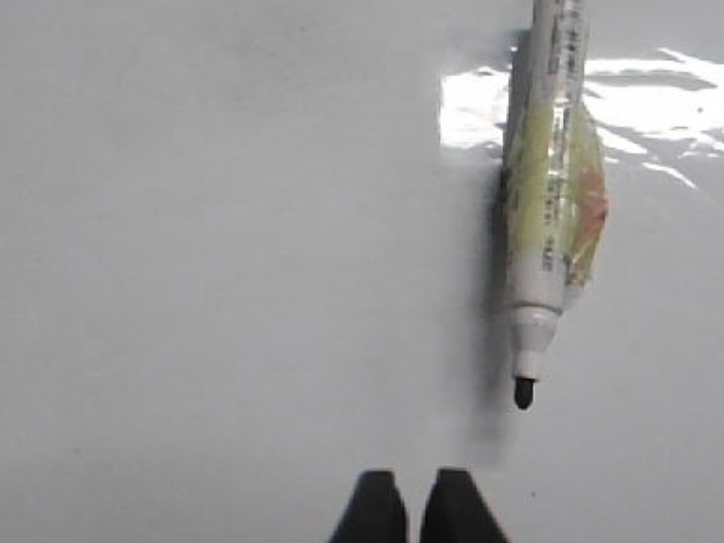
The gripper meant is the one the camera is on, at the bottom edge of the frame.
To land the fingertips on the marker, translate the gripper 2 inches to the right, 0 inches up and 6 inches forward.
